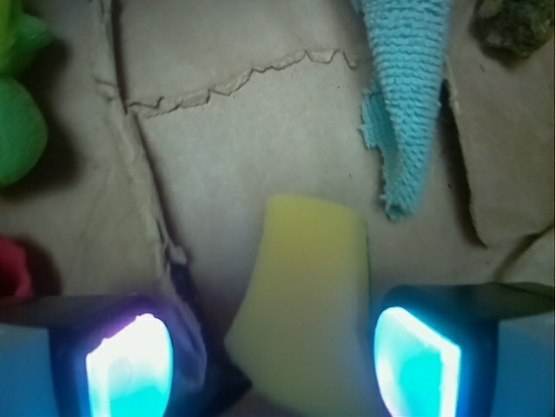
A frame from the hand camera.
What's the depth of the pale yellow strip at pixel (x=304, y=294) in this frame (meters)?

0.076 metres.

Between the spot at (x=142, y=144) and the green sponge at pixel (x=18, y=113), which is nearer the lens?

The green sponge at pixel (x=18, y=113).

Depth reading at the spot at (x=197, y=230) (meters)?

0.098 metres.

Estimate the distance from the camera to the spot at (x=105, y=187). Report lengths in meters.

0.094 metres.

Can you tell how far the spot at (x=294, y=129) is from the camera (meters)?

0.100 metres.

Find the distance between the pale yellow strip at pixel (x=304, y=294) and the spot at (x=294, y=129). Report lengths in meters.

0.057 metres.

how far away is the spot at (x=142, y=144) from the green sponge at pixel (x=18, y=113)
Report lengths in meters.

0.035 metres.

